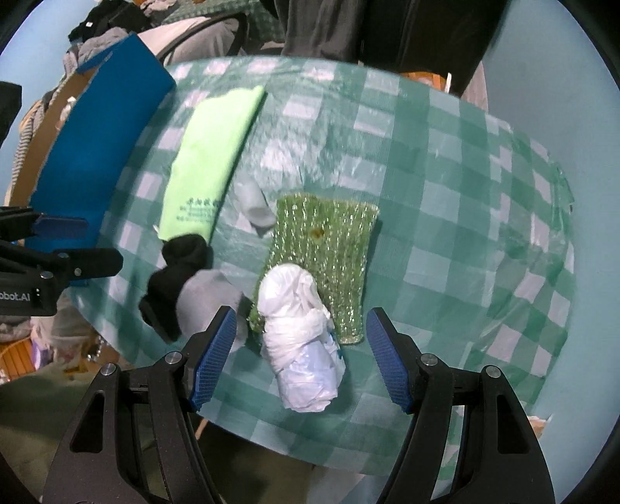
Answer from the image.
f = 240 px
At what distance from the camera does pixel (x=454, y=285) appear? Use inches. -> I'd estimate 6.2 inches.
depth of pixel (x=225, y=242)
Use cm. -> The camera is 19.2 centimeters from pixel (x=225, y=242).
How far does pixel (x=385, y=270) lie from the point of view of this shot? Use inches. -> 6.7 inches.
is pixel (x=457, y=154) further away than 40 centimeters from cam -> no
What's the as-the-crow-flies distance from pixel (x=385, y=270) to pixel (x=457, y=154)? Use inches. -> Straight line: 5.2 inches.
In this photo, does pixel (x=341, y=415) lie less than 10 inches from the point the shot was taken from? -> yes
